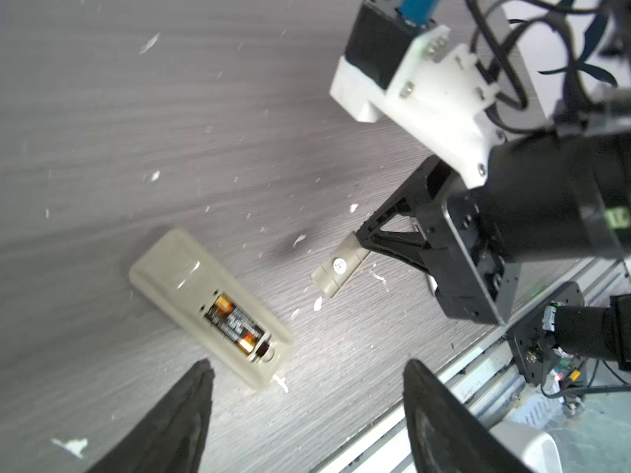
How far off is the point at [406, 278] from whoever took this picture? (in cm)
I'd estimate 31.0 centimeters.
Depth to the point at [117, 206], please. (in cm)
Looks like 19.7 centimeters.
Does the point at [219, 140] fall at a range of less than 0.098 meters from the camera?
no
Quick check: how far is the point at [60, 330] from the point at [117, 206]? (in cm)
Somewhere around 8.6 centimeters.
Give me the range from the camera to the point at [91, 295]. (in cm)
I'd estimate 18.3 centimeters.
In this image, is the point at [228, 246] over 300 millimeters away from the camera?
no
